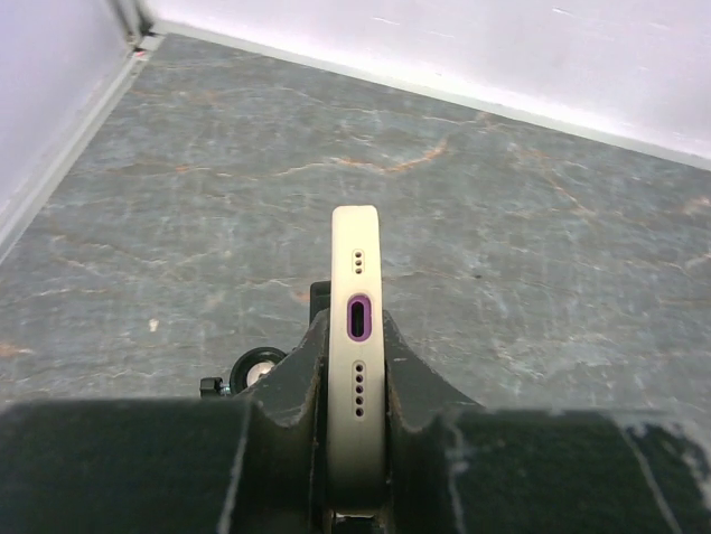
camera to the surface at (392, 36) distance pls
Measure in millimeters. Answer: I'd estimate 471 millimetres.
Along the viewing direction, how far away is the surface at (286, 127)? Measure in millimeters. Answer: Looks like 455 millimetres.
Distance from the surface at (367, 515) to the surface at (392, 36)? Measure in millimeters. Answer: Roughly 488 millimetres in a straight line.
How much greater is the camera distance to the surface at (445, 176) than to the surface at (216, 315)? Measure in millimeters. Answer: About 72 millimetres.
